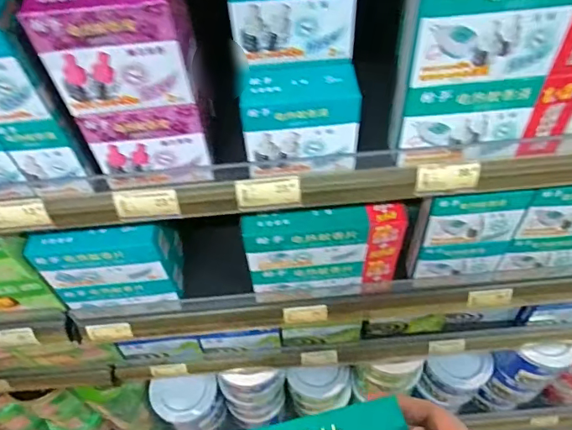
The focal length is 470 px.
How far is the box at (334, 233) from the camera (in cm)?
63.6
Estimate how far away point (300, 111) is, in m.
0.454
